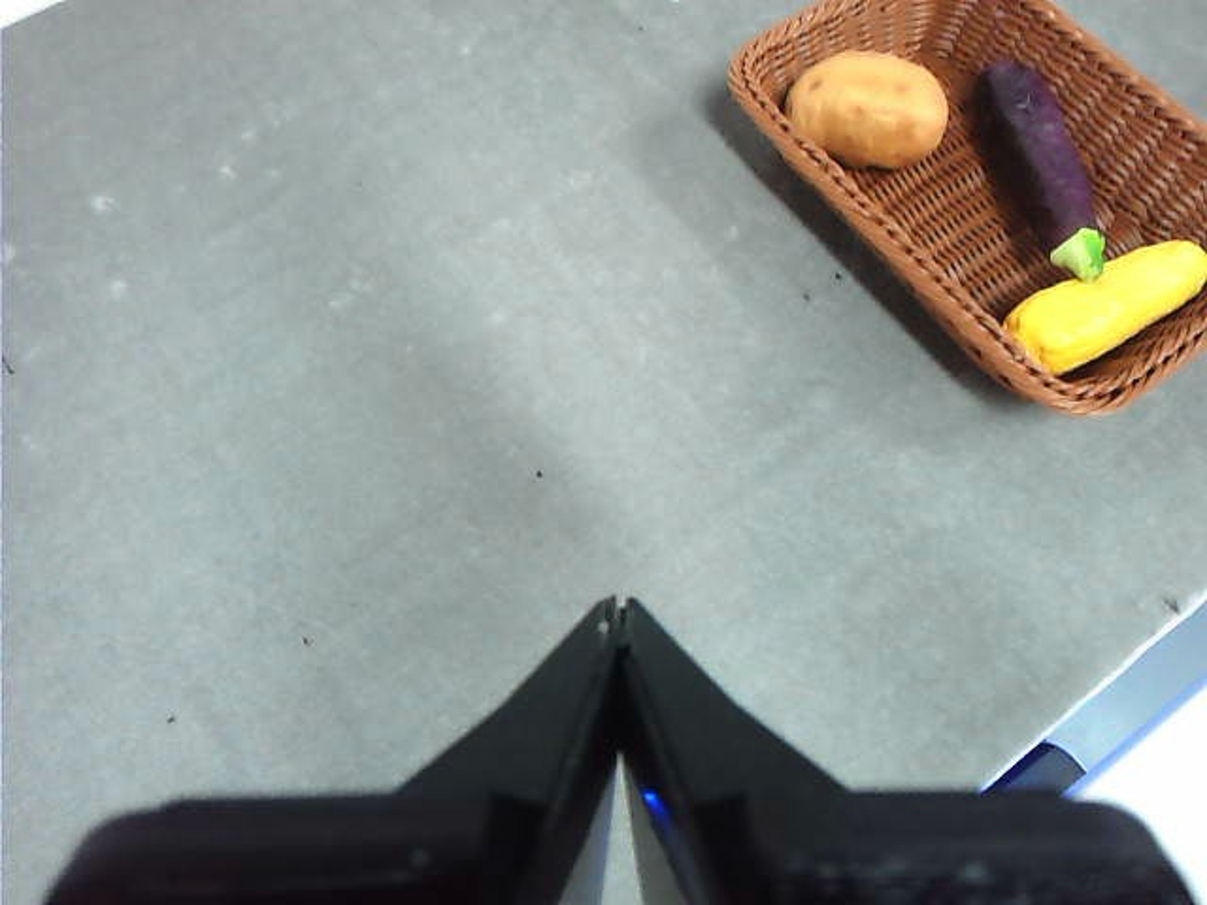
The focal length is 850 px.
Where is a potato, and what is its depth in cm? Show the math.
Pixel: (870, 108)
Opposite edges: (785, 102), (948, 116)
Span in the image = sqrt((948 - 785)**2 + (116 - 102)**2) = 164 px
Physical span ~ 9.4 cm
Depth = focal length * physical span / span in the image = 850 * 9.4 / 164 = 48.7 cm
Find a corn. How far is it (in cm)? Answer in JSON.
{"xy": [1106, 306], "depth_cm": 44.0}
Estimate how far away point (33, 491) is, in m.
0.482
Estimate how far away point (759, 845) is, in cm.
5.3
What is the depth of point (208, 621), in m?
0.448
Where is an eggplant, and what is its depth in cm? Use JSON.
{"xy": [1041, 161], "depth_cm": 48.7}
